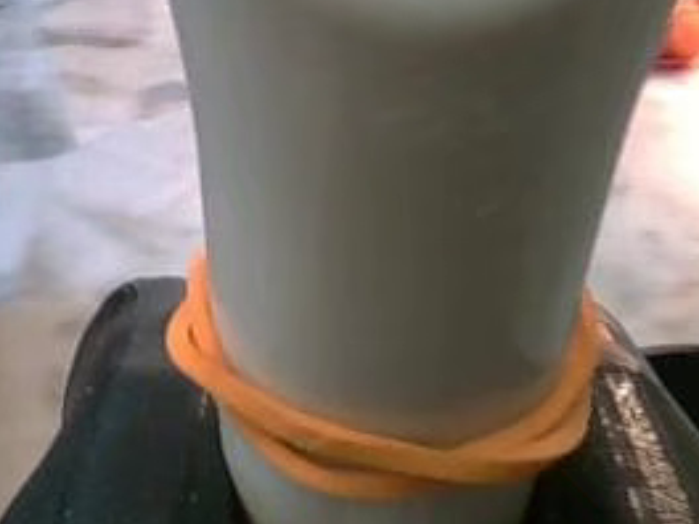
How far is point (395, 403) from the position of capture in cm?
6.0

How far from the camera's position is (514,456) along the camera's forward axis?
62mm

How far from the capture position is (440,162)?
0.228 ft

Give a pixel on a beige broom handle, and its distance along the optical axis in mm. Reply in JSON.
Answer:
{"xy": [398, 128], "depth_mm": 69}

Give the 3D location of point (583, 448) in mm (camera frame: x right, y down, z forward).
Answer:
(15, 12, 70)

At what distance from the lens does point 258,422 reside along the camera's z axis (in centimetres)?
6.2

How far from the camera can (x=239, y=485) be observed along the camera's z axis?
67 mm

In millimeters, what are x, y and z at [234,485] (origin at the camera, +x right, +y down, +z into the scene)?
(-7, 14, 67)

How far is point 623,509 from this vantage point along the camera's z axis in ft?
0.22

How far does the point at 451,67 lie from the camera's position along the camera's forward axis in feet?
0.22

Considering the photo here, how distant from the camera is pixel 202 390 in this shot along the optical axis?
2.73 inches

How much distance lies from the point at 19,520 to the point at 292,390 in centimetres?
2.5
